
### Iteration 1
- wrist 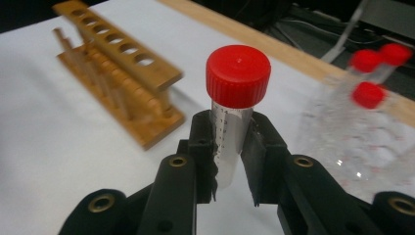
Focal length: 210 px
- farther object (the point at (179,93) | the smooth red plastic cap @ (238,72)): the point at (179,93)

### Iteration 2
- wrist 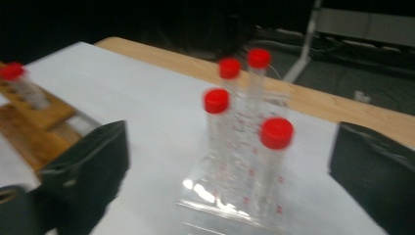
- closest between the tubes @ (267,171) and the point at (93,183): the point at (93,183)
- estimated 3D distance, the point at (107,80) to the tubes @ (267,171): 38.6 cm
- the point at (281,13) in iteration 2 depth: 193.9 cm
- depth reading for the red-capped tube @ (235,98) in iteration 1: 5.8 cm

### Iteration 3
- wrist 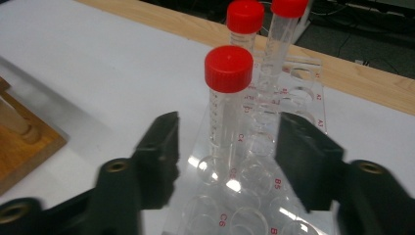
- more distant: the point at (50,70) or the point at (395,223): the point at (50,70)
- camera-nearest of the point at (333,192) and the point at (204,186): the point at (333,192)

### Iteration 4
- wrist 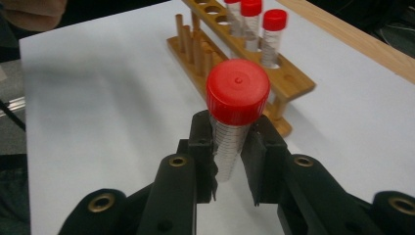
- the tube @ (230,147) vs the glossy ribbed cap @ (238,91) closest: the glossy ribbed cap
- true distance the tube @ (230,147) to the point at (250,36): 16.6 cm
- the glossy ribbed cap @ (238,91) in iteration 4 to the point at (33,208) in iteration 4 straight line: 25.7 cm
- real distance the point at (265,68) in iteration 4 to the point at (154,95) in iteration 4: 16.5 cm
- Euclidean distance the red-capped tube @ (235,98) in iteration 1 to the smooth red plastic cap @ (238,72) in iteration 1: 0.7 cm
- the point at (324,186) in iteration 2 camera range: 24.1 cm
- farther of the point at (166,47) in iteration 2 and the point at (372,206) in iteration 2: the point at (166,47) in iteration 2
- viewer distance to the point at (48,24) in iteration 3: 37.3 cm
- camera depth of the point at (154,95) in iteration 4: 30.4 cm
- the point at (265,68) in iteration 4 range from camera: 20.8 cm
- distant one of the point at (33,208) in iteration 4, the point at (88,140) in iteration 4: the point at (88,140) in iteration 4
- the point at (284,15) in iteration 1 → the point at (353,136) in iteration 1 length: 189.8 cm
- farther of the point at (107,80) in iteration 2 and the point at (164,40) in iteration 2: the point at (164,40) in iteration 2
